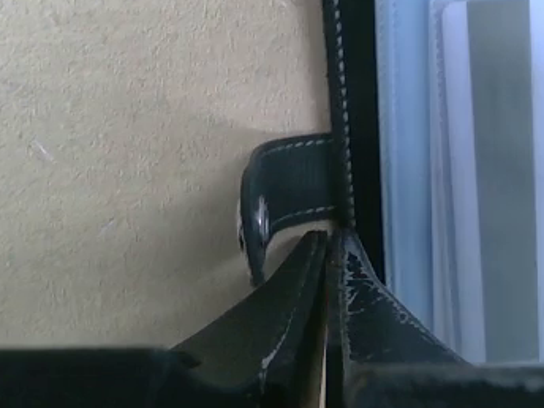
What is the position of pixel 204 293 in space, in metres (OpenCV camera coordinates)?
(-0.015, 0.020, 0.150)

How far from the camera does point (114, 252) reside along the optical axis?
14.2 cm

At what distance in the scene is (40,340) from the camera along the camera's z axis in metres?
0.143

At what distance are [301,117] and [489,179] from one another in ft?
0.151

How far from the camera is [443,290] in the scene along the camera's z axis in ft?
0.461

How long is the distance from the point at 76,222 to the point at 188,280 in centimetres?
2.8

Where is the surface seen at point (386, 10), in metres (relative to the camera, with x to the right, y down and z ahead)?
(0.024, -0.041, 0.124)

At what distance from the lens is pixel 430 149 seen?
0.131 meters

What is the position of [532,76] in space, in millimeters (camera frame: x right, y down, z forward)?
(55, -27, 122)

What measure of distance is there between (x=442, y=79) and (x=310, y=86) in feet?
0.108

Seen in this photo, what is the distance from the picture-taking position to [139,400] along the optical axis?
3.4 centimetres

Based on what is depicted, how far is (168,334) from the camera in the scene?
0.493 ft

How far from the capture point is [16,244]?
5.38 inches

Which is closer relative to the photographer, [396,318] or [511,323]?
[396,318]

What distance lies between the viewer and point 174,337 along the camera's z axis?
0.151 meters

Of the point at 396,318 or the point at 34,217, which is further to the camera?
the point at 34,217

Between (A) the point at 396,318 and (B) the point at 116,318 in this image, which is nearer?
(A) the point at 396,318

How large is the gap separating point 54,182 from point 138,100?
24 mm

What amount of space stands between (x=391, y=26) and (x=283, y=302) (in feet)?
0.208

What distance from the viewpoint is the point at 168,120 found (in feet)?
0.454

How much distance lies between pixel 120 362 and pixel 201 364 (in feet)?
0.132
